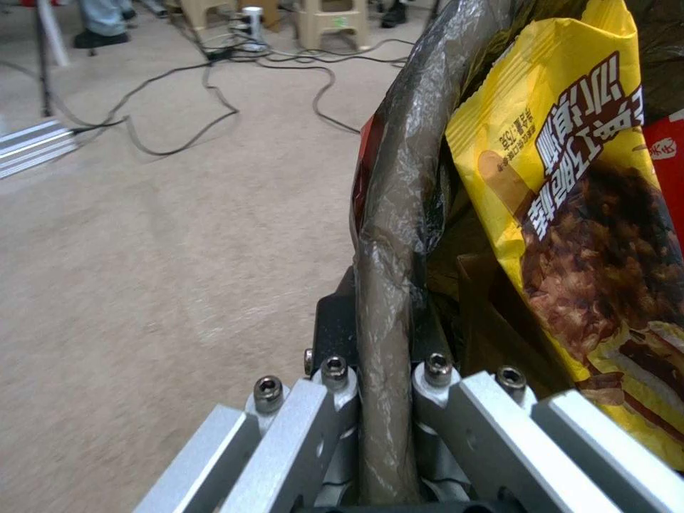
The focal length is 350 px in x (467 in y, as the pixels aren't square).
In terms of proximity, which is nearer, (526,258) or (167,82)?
(526,258)

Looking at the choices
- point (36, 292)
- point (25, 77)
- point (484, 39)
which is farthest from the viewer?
point (25, 77)

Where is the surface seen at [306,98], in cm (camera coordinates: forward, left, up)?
(121.3, 12.3, 41.9)

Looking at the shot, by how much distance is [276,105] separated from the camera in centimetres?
118.4

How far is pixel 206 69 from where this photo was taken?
1.393 meters

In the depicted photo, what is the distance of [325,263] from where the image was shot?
26.87 inches

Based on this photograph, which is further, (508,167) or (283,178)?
(283,178)

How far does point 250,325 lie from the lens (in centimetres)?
58.1

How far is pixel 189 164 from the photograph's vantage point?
3.037 feet

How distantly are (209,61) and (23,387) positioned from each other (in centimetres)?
122.9

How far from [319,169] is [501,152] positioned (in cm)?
79.7

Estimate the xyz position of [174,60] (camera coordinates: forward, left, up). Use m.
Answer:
(1.455, 0.708, 0.626)

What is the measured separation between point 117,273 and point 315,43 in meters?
1.210

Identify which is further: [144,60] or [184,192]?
[144,60]

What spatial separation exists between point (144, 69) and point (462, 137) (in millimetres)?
1607

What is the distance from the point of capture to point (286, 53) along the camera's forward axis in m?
1.524

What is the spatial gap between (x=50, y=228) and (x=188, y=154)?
343 millimetres

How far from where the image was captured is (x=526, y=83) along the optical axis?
0.433 feet

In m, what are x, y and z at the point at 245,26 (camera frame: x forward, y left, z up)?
(1.557, 0.435, 0.787)

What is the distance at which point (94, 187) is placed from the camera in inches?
33.28

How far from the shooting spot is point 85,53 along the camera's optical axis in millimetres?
1491

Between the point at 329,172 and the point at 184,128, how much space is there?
501 millimetres

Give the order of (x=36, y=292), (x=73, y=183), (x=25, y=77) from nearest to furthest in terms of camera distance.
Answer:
(x=36, y=292) → (x=73, y=183) → (x=25, y=77)
